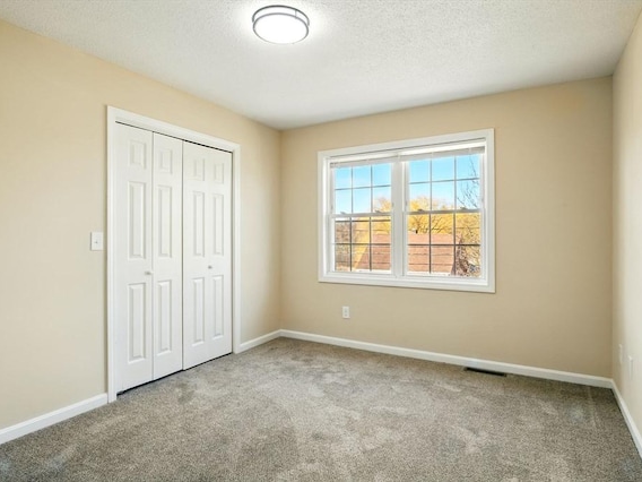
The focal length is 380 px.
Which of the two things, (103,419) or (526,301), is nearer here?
(103,419)

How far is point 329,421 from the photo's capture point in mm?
2537

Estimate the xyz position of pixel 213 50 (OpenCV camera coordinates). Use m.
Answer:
(-0.74, -1.31, 2.66)

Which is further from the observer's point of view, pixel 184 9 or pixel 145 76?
pixel 145 76

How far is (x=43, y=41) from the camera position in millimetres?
2496

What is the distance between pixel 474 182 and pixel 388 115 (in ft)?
3.67

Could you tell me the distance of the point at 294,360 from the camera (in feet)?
12.5

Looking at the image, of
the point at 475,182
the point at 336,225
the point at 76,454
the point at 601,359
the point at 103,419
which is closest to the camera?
the point at 76,454

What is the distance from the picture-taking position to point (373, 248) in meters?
4.23

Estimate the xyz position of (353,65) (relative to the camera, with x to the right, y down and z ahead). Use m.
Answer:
(0.24, -1.32, 2.89)

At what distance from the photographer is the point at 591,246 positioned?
10.2 ft

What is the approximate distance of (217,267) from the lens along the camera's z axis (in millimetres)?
3876

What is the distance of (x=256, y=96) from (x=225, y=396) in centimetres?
259

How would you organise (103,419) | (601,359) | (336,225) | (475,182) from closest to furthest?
(103,419) → (601,359) → (475,182) → (336,225)

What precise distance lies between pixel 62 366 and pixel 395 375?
253cm

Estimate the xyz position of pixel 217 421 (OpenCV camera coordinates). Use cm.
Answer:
(-68, 119, 253)

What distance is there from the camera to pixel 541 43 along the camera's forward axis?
2560 millimetres

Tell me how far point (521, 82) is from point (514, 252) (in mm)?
1445

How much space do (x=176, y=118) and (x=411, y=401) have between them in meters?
3.02

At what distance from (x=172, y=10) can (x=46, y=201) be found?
4.73 ft

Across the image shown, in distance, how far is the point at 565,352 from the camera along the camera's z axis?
3.19 m

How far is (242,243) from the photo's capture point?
4.15 m
